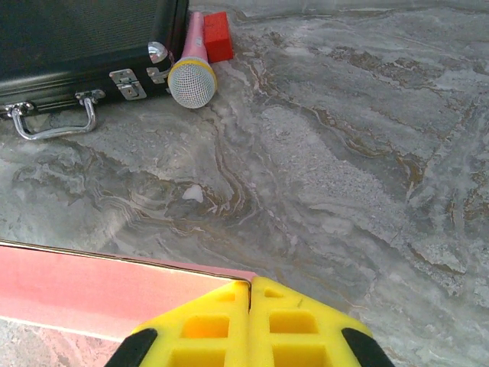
Pushing the black case at (x=72, y=53) from its left side in the image, would it travel toward the middle or the edge of the photo?
[a] the middle
[b] the edge
a
Which image half, left or right, should the arm drop a lid in so it shares a side with the part of the black case at (x=72, y=53)?
[a] right
[b] left
b
